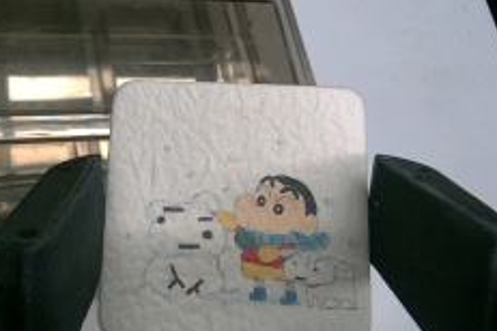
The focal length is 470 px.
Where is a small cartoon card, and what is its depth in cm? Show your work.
Position in the image: (237, 233)
Opposite edges: (105, 209), (367, 219)
Span in the image = √((367 − 105)² + (219 − 209)²) = 262 px
Actual span ≈ 5.0 cm
Distance from the camera = focal length × actual span ÷ span in the image = 470 × 5.0 ÷ 262 = 9.0 cm
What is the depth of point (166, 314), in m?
0.085
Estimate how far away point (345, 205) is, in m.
0.088
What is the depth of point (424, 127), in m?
0.369
